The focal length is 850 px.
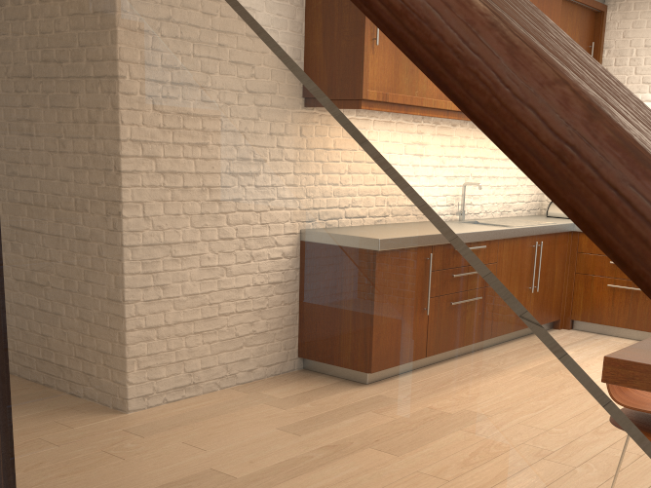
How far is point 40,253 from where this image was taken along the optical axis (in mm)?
673

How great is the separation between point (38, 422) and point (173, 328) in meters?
0.20

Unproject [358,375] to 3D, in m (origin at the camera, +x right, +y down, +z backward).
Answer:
(0.02, 0.07, -0.48)

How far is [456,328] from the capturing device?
43 cm

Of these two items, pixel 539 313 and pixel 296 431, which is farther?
pixel 539 313

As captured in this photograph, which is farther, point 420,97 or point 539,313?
point 539,313

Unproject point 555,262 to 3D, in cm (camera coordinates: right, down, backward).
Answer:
(190, 15, -693)

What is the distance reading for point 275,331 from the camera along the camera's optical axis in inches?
20.3

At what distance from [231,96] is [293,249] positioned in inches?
4.0

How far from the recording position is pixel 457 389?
1.42ft

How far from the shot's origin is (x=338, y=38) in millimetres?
5121

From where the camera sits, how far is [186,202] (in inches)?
22.0

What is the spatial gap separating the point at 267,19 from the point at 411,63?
0.95 metres

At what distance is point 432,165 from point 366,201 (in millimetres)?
6083

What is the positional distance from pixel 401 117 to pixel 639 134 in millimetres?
5830

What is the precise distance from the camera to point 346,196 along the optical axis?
1.56 ft

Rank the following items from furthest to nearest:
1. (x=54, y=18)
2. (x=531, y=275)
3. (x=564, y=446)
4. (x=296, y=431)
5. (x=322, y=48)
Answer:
(x=531, y=275)
(x=322, y=48)
(x=54, y=18)
(x=296, y=431)
(x=564, y=446)

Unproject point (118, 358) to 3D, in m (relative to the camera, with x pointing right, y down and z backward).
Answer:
(-0.15, 0.08, -0.62)

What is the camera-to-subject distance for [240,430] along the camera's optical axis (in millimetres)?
543

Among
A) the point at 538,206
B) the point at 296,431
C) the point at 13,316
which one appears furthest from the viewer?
the point at 538,206

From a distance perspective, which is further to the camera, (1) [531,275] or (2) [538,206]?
(2) [538,206]

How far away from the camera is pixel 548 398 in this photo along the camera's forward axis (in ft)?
1.31

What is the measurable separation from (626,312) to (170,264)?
22.3 ft
